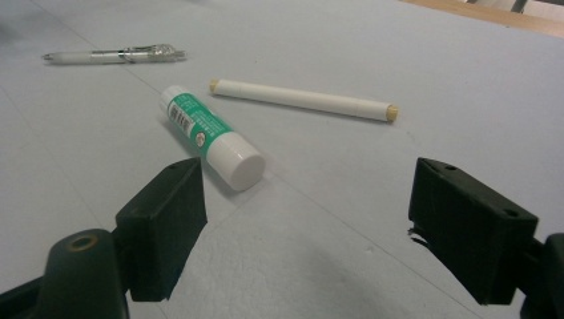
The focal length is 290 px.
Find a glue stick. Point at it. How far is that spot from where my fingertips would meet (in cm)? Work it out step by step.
Where the fingertips would meet: at (304, 175), depth ≈ 11.2 cm
Glue stick: at (236, 160), depth ≈ 15.9 cm
Forward = object depth − fingertip depth = 15.9 − 11.2 = 4.7 cm
Right of the fingertips ≈ -3.4 cm
Down from the fingertips ≈ -0.6 cm
Distance = √(forward² + right² + down²) = √(4.7² + (-3.4)² + (-0.6)²) = 5.8 cm
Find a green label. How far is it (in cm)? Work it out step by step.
Position in the image: (202, 126)
Edge pixels: (184, 132), (207, 109)
Apparent span = √((207 − 184)² + (132 − 109)²) = 33 px
True span ≈ 2.0 cm
Distance from the camera = focal length × true span ÷ apparent span = 290 × 2.0 ÷ 33 = 17.6 cm
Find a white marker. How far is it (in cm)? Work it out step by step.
Position in the image: (373, 109)
Edge pixels: (211, 87), (397, 113)
Apparent span = √((397 − 211)² + (113 − 87)²) = 188 px
True span ≈ 14.3 cm
Distance from the camera = focal length × true span ÷ apparent span = 290 × 14.3 ÷ 188 = 22.1 cm
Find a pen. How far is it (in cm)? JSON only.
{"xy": [158, 52], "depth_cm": 28.2}
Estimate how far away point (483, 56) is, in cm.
26.1
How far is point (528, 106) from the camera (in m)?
0.21
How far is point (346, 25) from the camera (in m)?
0.32
